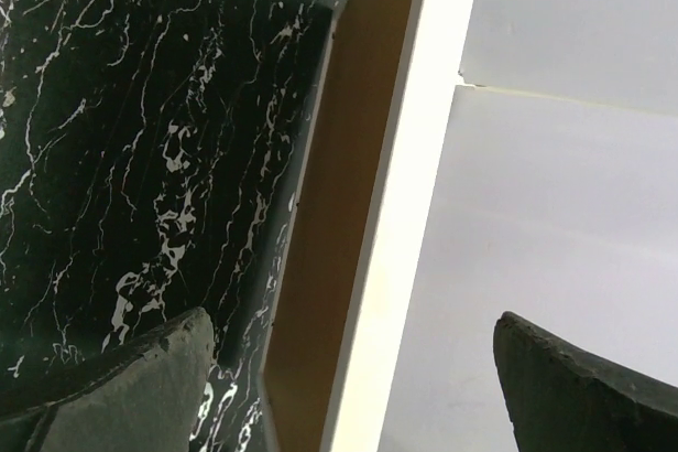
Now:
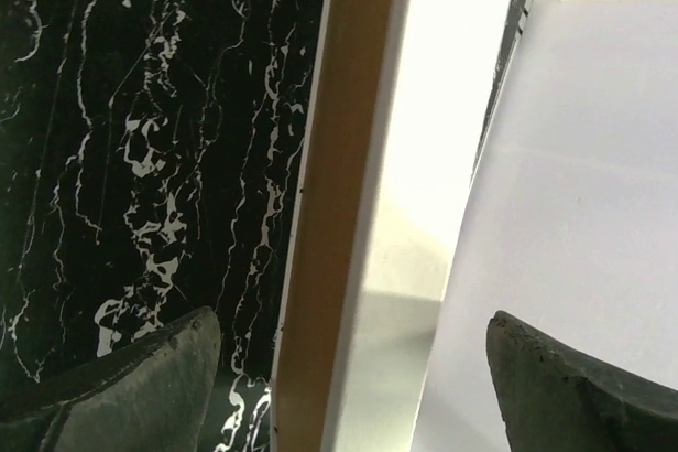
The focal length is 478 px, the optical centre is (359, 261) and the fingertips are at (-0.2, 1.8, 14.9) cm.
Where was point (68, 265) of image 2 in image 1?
[107, 234]
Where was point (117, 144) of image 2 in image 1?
[159, 142]
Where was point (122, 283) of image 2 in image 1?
[142, 260]
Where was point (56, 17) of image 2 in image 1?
[139, 38]
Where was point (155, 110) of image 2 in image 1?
[190, 120]
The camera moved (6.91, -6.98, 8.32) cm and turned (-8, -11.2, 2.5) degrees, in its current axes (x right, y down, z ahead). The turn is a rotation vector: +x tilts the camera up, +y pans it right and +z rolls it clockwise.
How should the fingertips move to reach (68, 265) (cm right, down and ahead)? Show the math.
Same point in image 1: (107, 234)
Lens distortion: small
With the camera's turn undone = (107, 234) rotated by (8, 11.2, -2.5) degrees = (211, 179)
Shift in x = 211 − 68 = 143 px
Pixels from centre = 211 − 359 = -148 px
Depth = (focal length × move right − pixels from centre × move ahead) / shift = (478 × 6.91 − (-148) × 8.32) / 143 = (3302.98 − (-1231.36)) / 143 = 4534.34 / 143 = 31.7 cm
Right of the camera ≈ -19.5 cm
Down from the camera ≈ 0.2 cm
Offset = (right, down, depth) − fingertips = (-19.5, 0.2, 31.7) − (-0.2, 1.8, 14.9) = (-19.3, -1.6, 16.8) cm
Between the fingers? no
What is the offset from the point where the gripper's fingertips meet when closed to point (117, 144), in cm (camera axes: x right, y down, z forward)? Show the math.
Same point in image 1: (159, 142)
Lens distortion: small
With the camera's turn undone = (159, 142) rotated by (8, 11.2, -2.5) degrees = (250, 85)
Shift in x = 250 − 117 = 133 px
Pixels from centre = 250 − 359 = -109 px
Depth = (focal length × move right − pixels from centre × move ahead) / shift = (478 × 6.91 − (-109) × 8.32) / 133 = (3302.98 − (-906.88)) / 133 = 4209.86 / 133 = 31.7 cm
Right of the camera ≈ -16.2 cm
Down from the camera ≈ -7.8 cm
Offset = (right, down, depth) − fingertips = (-16.2, -7.8, 31.7) − (-0.2, 1.8, 14.9) = (-16.0, -9.6, 16.8) cm
Between the fingers? no
